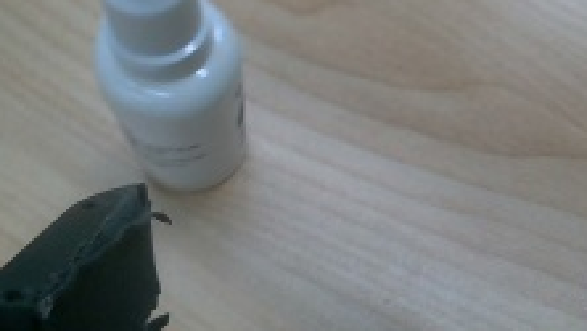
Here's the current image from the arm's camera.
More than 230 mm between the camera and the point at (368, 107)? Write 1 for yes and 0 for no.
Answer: 0
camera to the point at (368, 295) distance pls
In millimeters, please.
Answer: approx. 156 mm
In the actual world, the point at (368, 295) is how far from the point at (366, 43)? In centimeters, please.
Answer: approx. 8.0 cm
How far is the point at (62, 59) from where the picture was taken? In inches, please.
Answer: approx. 7.0 in
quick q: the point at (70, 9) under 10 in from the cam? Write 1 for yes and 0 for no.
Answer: 1
